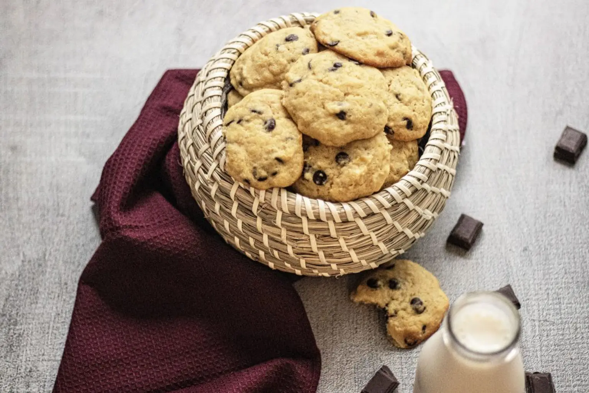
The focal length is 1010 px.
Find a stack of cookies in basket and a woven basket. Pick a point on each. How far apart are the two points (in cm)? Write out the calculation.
Stack of cookies in basket: at (327, 108), depth ≈ 66.8 cm
Woven basket: at (300, 216), depth ≈ 67.6 cm
Difference in the image plane ≈ 7.4 cm
Depth difference = 67.6 − 66.8 = 0.8 cm
Distance = √(difference in the image plane² + depth difference²) = √(7.4² + 0.8²) = 7.4 cm
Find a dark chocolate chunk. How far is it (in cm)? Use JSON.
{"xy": [464, 232], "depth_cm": 79.1}
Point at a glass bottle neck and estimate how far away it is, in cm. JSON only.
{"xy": [482, 328], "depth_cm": 56.5}
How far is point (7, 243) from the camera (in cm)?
80.2
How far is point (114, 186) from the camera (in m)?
0.765
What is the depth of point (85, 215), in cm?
81.8
